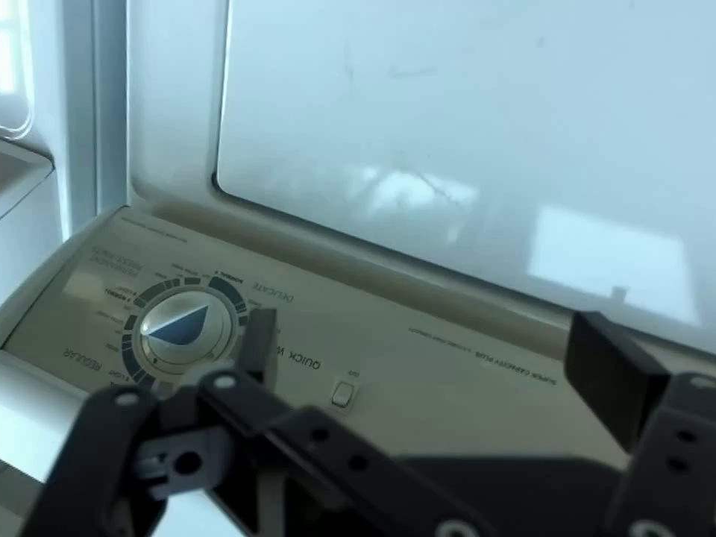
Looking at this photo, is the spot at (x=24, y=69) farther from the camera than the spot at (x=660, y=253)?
Yes
